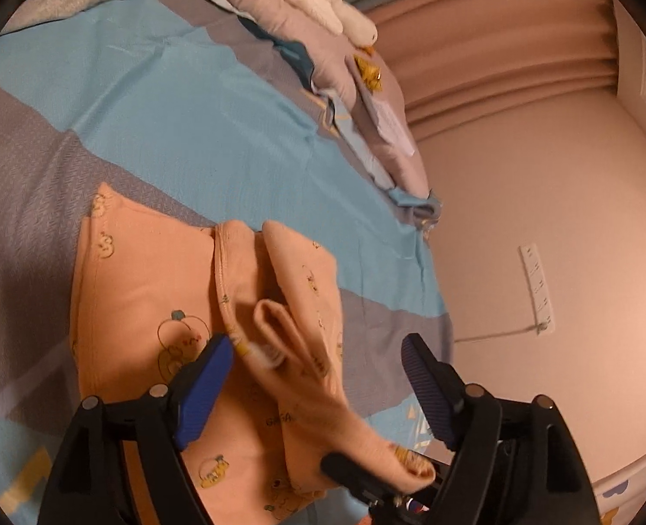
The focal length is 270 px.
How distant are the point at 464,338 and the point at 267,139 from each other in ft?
3.714

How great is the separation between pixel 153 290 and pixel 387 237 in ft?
1.518

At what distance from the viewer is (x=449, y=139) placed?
142.4 cm

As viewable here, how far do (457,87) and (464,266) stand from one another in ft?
3.337

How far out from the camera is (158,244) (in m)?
0.139

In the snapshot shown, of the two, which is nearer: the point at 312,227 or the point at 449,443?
the point at 449,443

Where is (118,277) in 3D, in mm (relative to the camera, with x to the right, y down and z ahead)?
(-106, 7, 108)

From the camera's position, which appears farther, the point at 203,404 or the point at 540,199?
the point at 540,199

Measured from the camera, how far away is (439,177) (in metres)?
1.405

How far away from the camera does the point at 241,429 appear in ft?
0.451

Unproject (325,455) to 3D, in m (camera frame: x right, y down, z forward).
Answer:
(0.002, 0.102, 0.114)

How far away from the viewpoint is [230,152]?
0.736 feet

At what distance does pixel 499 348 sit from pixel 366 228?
3.083 feet

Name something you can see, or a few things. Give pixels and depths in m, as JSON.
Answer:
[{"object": "peach garment", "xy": [146, 287], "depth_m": 0.122}, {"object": "wall socket", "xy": [536, 287], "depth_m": 0.902}]

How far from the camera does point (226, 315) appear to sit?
149 millimetres

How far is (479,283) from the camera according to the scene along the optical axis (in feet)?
3.536

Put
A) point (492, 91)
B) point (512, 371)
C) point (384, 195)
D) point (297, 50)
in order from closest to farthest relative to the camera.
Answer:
point (297, 50)
point (384, 195)
point (512, 371)
point (492, 91)

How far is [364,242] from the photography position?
16.70 inches
